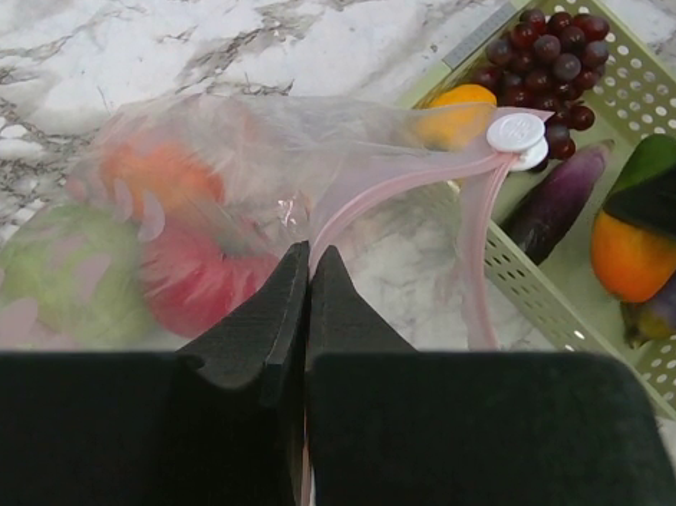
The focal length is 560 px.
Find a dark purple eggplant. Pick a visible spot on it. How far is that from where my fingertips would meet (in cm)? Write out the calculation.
Where the fingertips would meet: at (315, 257), depth: about 14.9 cm
Dark purple eggplant: at (538, 222), depth: about 42.8 cm
Forward = object depth - fingertip depth = 42.8 - 14.9 = 27.9 cm
Right of the fingertips: about 15.8 cm
Down from the fingertips: about 0.9 cm
Total distance = sqrt(forward^2 + right^2 + down^2) = sqrt(27.9^2 + 15.8^2 + 0.9^2) = 32.1 cm
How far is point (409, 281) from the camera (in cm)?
43.9
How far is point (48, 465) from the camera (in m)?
0.03
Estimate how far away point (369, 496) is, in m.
0.03
